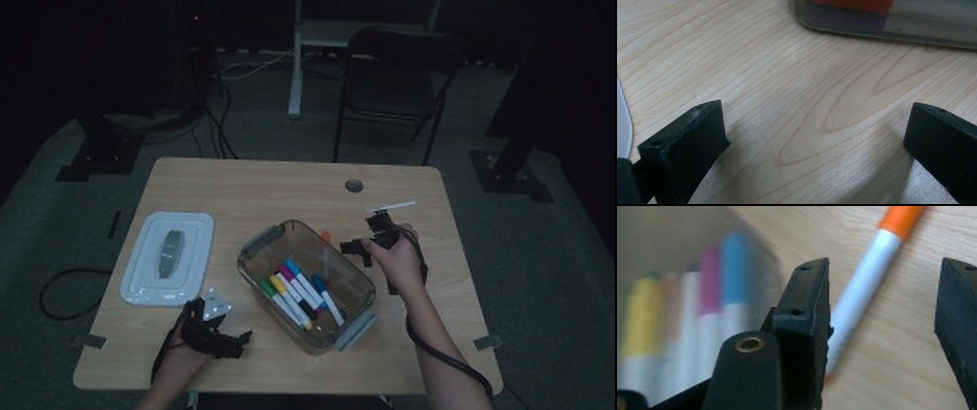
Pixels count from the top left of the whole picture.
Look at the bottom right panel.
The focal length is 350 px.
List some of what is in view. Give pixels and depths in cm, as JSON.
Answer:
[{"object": "orange-capped marker", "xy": [879, 251], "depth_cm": 17.7}]

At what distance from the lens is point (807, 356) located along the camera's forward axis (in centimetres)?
7.9

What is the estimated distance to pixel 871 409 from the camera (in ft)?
0.573

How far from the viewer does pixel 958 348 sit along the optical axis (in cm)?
8.7

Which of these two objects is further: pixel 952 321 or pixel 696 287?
pixel 696 287

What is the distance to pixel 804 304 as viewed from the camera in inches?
3.24

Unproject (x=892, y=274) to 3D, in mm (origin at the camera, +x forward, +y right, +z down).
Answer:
(185, 52, -18)

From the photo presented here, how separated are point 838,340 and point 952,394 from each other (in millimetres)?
61

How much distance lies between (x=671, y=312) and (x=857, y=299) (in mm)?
113

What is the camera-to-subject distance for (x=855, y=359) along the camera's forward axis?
18.5 cm

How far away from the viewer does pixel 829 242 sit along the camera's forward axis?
20.9cm

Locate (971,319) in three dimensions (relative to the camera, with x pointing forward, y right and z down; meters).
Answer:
(0.079, 0.042, 0.003)

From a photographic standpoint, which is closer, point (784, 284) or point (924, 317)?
point (924, 317)

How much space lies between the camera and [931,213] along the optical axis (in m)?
0.181

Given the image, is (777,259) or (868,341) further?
(777,259)

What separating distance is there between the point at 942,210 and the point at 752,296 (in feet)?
0.391

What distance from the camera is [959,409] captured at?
15.4 centimetres

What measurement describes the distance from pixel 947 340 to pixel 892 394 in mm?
80
